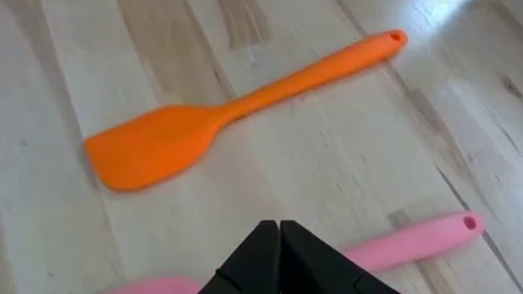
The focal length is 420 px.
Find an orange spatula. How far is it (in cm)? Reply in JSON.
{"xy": [146, 148], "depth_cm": 21.5}
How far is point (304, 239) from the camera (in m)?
0.093
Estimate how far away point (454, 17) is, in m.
0.291
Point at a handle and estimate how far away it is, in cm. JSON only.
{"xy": [427, 238], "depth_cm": 20.6}
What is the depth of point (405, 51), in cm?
27.1
